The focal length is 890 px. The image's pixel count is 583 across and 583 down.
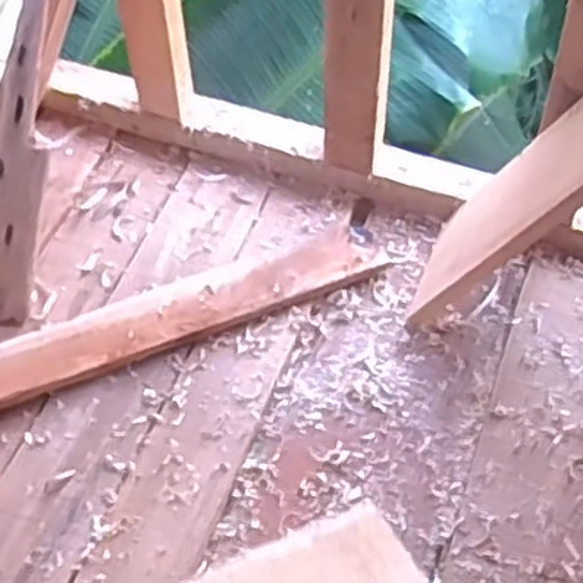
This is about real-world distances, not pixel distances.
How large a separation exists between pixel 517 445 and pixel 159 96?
1.598 ft

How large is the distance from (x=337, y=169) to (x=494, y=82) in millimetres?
731

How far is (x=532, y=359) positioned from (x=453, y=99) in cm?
77.2

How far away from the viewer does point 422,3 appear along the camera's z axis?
62.29 inches

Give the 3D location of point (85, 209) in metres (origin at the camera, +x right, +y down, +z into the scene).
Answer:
(-0.198, -0.079, 0.908)

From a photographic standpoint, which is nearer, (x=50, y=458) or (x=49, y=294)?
(x=50, y=458)

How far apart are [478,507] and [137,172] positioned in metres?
0.487

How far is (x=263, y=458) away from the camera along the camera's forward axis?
73.2cm

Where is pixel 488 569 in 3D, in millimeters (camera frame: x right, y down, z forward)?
(151, 213, 656)

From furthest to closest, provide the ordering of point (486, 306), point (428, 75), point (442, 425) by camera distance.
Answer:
point (428, 75) > point (486, 306) > point (442, 425)

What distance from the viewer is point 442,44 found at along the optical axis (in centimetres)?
152.7

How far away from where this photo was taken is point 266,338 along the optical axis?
2.636ft

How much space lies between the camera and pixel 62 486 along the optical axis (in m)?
0.728

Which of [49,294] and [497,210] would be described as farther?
[49,294]

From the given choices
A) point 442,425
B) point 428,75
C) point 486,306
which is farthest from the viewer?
point 428,75

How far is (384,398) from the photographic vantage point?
0.764 meters

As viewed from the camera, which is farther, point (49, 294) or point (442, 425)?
point (49, 294)

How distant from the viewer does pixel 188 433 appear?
29.47 inches

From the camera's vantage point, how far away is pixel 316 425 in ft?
2.467

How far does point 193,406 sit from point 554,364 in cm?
32.0

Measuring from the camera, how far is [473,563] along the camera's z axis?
0.661m

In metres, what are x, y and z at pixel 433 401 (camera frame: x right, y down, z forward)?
(0.124, 0.096, 0.759)

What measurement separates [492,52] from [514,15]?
3.34 inches
